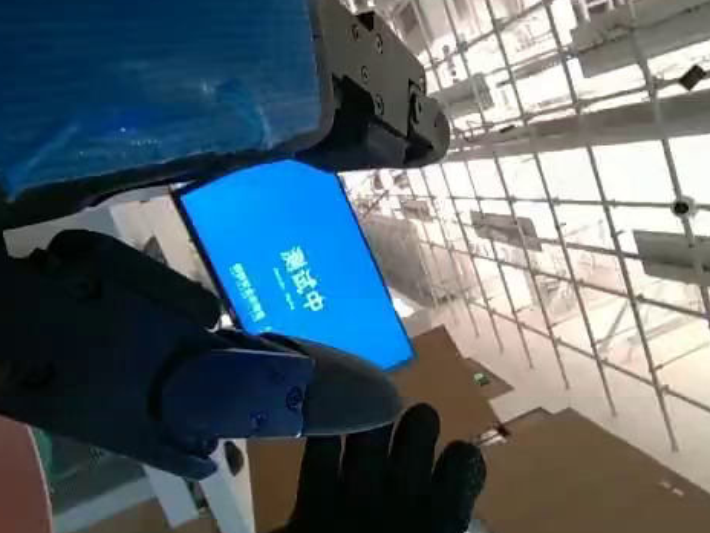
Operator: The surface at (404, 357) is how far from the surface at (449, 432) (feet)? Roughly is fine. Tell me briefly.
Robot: Around 9 feet.
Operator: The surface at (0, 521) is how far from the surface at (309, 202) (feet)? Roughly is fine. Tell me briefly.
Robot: Around 3 feet.
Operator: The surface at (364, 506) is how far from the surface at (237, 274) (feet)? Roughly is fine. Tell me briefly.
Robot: Around 3 feet.
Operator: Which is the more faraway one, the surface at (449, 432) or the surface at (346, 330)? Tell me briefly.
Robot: The surface at (449, 432), I'd say.
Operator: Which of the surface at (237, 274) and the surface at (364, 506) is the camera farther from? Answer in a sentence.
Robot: The more distant is the surface at (237, 274).
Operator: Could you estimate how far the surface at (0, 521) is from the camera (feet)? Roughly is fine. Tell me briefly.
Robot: 1 foot, roughly.
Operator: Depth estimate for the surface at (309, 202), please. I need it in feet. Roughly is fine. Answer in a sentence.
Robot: I'd say 4 feet.
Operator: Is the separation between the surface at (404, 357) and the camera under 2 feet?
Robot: nope
